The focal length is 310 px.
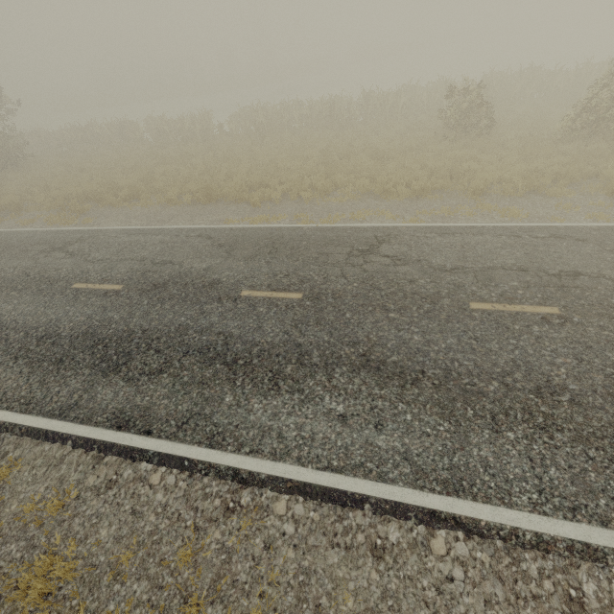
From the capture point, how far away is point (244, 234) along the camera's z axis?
385 inches

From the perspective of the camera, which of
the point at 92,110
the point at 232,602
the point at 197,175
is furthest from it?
the point at 92,110

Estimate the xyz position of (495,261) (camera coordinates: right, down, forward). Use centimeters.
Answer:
(435, -105, 709)

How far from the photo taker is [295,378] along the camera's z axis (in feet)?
17.6

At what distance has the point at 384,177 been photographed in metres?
11.7

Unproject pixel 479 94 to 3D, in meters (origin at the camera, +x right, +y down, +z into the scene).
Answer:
(7.45, -9.19, 13.27)

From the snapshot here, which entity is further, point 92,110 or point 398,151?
point 92,110

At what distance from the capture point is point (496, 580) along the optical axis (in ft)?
11.0

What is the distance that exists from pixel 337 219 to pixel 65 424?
8.59 metres

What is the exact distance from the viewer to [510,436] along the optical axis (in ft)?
13.9

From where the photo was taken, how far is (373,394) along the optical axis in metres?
4.96

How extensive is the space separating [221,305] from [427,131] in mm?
15120

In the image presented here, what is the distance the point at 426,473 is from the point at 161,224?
11.6 m

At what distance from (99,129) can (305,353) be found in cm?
2896

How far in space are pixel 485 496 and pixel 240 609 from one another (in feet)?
10.4

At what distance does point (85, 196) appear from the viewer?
14.8 m

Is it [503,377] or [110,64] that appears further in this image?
[110,64]

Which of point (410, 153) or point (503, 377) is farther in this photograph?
point (410, 153)

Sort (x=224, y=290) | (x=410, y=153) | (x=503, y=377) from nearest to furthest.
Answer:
(x=503, y=377)
(x=224, y=290)
(x=410, y=153)
